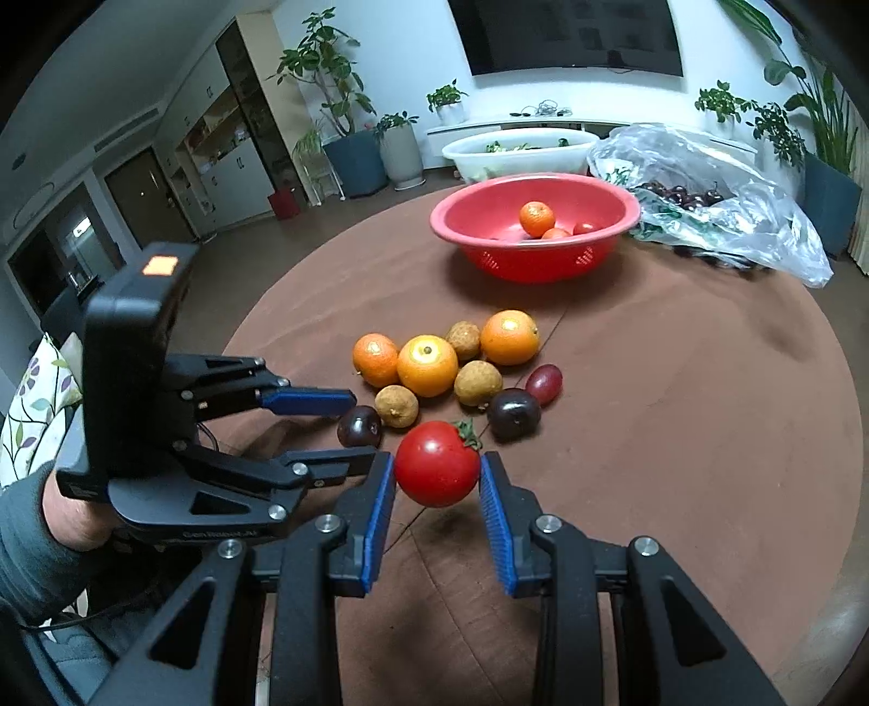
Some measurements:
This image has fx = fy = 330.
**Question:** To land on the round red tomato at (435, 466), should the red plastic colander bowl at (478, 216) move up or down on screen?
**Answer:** Down

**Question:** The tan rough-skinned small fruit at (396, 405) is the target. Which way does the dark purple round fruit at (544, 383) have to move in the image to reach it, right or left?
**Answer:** Left

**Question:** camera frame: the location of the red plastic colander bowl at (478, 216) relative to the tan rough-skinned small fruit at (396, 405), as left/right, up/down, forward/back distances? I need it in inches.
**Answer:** Right by 2.7 inches, up by 7.5 inches, forward by 5.5 inches

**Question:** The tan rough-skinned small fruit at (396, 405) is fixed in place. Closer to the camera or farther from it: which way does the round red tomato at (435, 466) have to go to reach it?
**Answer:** Farther

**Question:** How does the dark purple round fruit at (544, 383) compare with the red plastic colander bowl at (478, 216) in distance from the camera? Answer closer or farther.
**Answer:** Closer

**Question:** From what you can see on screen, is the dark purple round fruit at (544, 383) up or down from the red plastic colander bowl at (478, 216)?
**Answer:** Down

